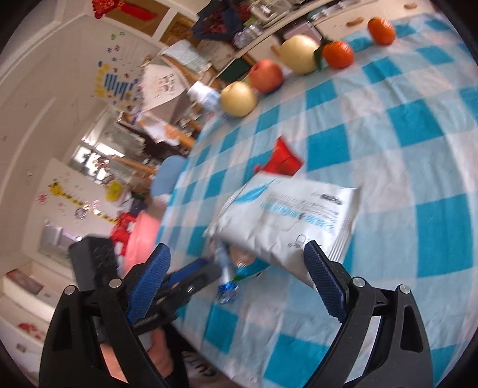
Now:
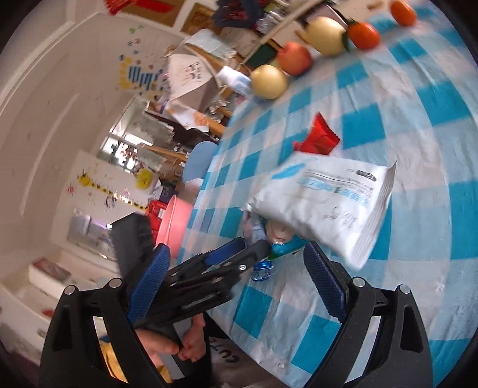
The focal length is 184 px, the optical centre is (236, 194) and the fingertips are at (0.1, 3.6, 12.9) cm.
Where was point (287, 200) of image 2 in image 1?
[250, 226]
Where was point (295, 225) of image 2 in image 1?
[259, 252]
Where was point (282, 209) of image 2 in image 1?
[245, 235]
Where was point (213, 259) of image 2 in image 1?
[175, 278]
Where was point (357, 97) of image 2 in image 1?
[324, 117]
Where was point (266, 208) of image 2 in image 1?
[228, 234]
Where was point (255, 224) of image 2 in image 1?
[218, 247]
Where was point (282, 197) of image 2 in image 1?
[245, 222]
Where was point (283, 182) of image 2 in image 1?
[246, 206]
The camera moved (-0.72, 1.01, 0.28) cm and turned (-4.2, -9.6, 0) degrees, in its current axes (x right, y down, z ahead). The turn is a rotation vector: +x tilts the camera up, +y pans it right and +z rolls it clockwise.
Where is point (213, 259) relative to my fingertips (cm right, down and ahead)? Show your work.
Match in image 1: (175, 278)
Lens distortion: too large to triangulate
Depth: about 22.9 cm
Right of the camera: about -2.9 cm
Down from the camera: about 8.5 cm
Offset = (right, down, depth) - fingertips = (-2.9, 8.5, 22.9) - (0.1, 3.6, 12.9) = (-3.0, 4.9, 10.0) cm
If I closed now, would that point be between the fingertips? no
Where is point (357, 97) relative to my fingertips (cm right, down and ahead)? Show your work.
Match in image 1: (324, 117)
Lens distortion: too large to triangulate
Depth: about 17.3 cm
Right of the camera: about 15.6 cm
Down from the camera: about -12.6 cm
Offset = (right, down, depth) - fingertips = (15.6, -12.6, 17.3) - (0.1, 3.6, 12.9) = (15.5, -16.2, 4.4) cm
If I closed now, would that point be between the fingertips? no
